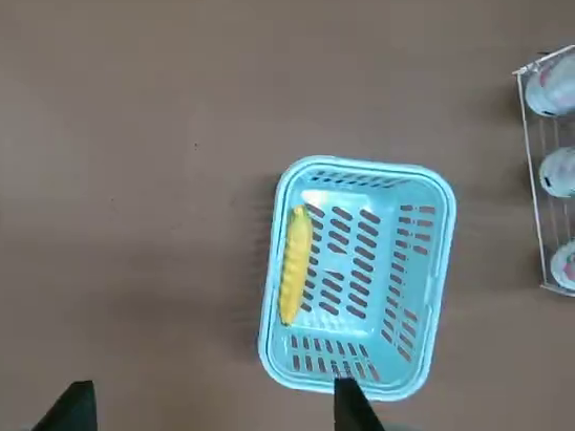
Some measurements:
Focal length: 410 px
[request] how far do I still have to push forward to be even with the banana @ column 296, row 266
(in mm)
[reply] Around 420 mm forward.
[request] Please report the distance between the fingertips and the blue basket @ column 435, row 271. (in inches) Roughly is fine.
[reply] About 15 in from the blue basket @ column 435, row 271.
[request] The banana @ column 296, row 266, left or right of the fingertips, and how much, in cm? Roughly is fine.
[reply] 9 cm to the right, roughly.
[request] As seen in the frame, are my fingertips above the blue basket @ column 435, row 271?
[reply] No.
